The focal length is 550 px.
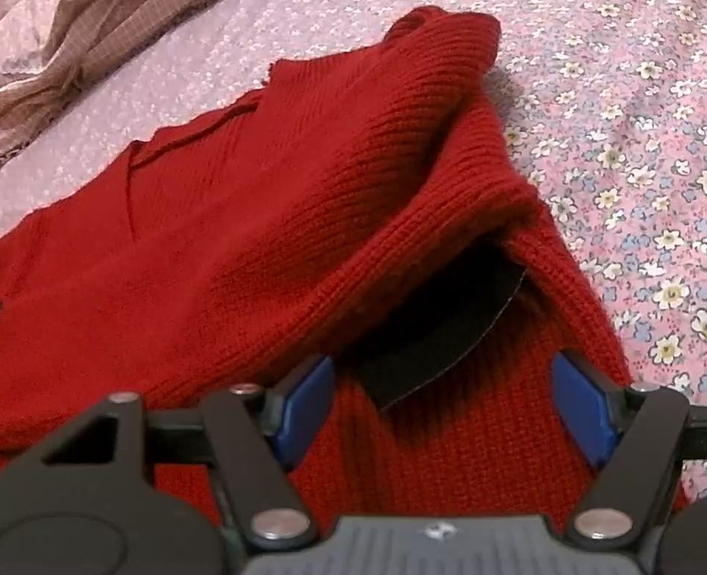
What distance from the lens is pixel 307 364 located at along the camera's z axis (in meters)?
0.129

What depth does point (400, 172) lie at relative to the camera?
18.6 centimetres

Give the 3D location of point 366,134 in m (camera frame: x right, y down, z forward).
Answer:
(0.004, -0.054, 0.190)

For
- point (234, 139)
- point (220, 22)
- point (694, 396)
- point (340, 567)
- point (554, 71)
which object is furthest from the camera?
point (220, 22)

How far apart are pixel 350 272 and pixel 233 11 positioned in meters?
0.511

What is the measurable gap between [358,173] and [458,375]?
0.076m

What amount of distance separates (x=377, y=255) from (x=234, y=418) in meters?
0.077

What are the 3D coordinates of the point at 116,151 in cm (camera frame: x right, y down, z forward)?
(-21.8, -11.6, 45.8)

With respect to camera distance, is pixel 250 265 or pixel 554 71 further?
pixel 554 71

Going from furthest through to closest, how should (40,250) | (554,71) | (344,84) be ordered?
1. (40,250)
2. (344,84)
3. (554,71)

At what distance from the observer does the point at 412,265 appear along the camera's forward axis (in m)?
0.153

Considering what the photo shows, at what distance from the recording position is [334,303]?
0.519ft

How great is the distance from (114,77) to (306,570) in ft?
2.349

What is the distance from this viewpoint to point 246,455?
0.077 metres

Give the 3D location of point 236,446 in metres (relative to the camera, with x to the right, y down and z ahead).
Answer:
(-0.018, 0.024, 0.080)

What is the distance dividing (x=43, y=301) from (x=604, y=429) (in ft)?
0.986

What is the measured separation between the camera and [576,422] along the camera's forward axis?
0.107m

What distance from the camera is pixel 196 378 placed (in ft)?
0.550

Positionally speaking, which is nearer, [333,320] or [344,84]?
[333,320]

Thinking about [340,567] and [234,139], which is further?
[234,139]

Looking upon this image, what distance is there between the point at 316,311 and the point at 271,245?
0.045 m

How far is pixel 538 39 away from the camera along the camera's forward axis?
0.256 metres

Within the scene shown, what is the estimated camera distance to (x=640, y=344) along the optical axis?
0.495ft
